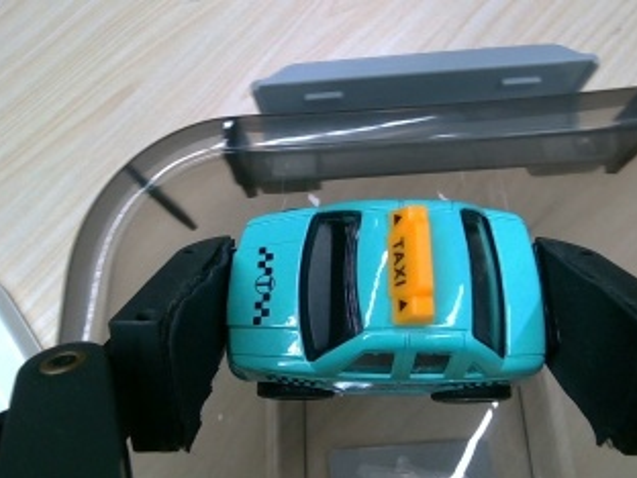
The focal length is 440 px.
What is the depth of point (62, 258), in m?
0.23
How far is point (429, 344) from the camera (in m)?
0.08
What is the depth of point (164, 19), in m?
0.27
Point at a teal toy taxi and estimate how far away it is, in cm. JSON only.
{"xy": [386, 289], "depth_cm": 8.1}
